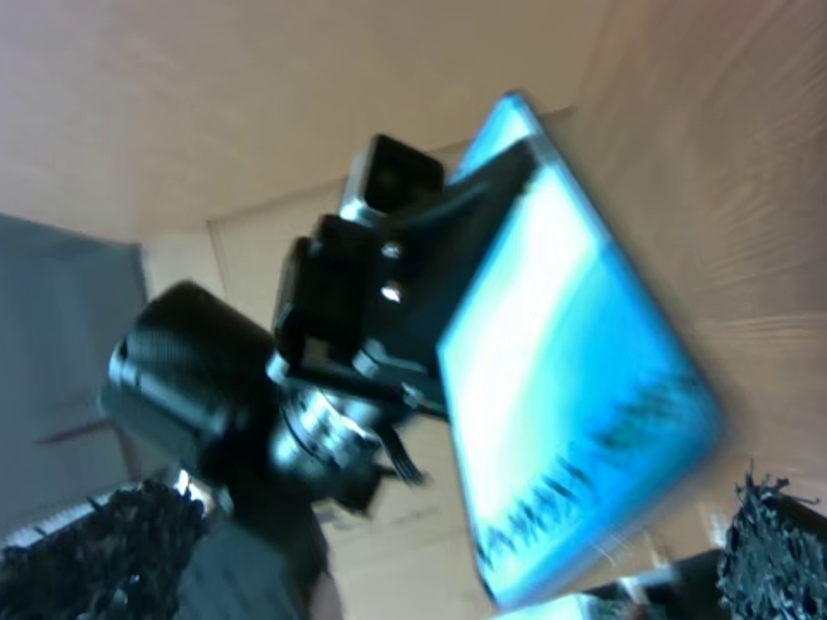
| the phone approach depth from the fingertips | 30 mm |
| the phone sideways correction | 26 mm right |
